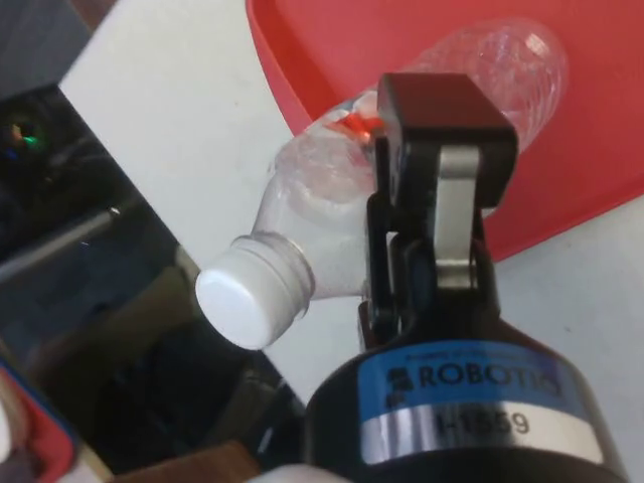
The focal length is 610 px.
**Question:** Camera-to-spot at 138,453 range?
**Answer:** ~1.72 m

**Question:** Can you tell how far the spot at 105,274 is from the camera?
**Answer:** ~1.99 m

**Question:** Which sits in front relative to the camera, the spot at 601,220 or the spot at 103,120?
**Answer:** The spot at 601,220

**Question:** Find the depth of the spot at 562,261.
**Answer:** ~0.43 m

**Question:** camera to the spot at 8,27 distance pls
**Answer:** ~1.69 m

